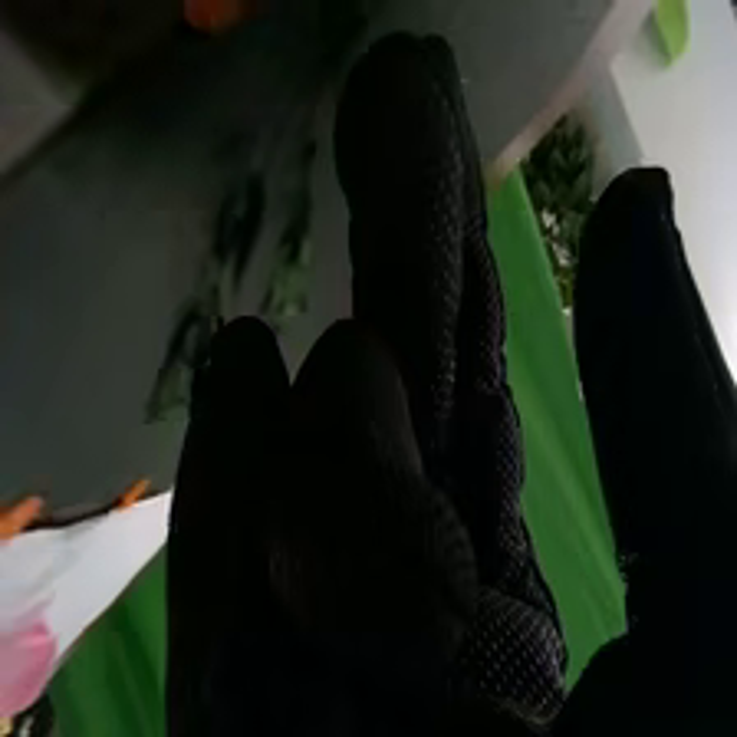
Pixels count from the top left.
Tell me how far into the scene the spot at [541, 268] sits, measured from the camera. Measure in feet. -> Maybe 5 ft.
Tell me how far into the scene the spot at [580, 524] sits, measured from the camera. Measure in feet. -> Maybe 5 ft.
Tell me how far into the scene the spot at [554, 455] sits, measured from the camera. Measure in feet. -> Maybe 5 ft.
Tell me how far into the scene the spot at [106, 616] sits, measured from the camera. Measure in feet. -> Maybe 4 ft.
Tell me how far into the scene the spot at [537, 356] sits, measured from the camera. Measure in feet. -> Maybe 5 ft.
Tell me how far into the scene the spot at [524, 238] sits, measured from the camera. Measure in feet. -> Maybe 5 ft.
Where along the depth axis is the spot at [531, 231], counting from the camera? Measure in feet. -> It's 5 ft away.
